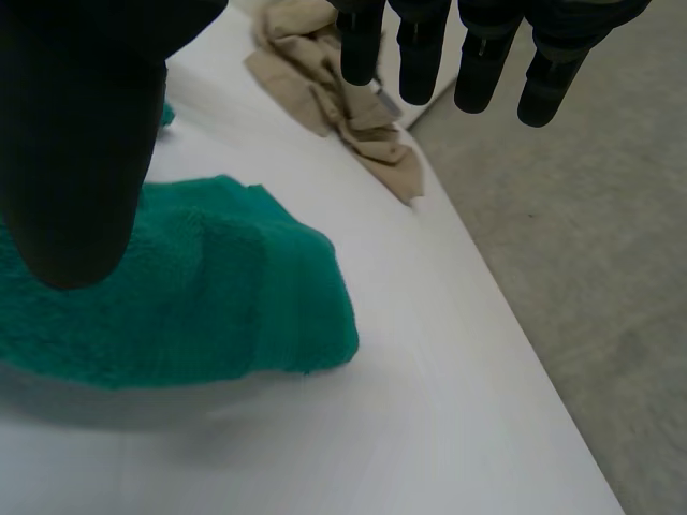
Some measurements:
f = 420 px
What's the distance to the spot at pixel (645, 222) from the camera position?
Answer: 541 millimeters
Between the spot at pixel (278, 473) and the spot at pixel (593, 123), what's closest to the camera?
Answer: The spot at pixel (278, 473)
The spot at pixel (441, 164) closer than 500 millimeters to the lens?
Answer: No
